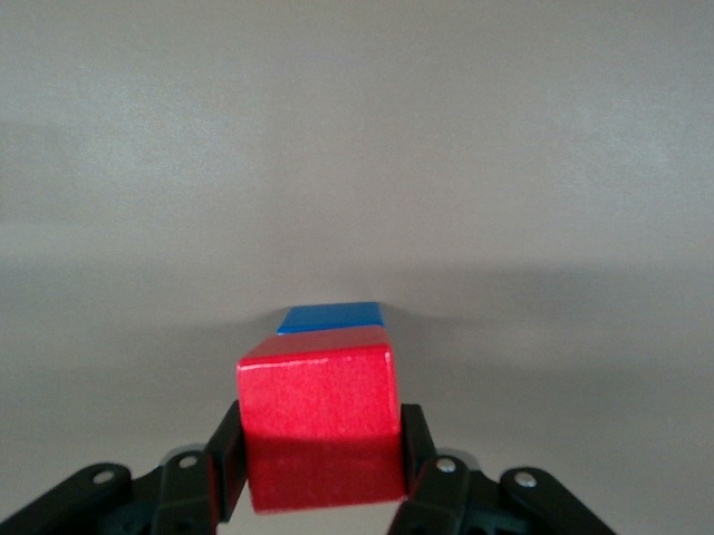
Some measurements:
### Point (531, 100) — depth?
About 225 millimetres

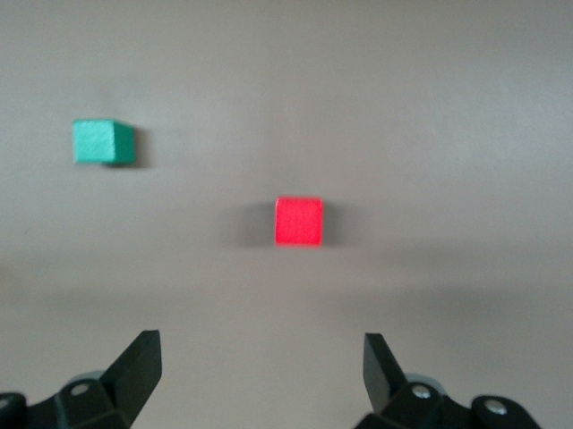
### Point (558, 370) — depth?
About 468 millimetres

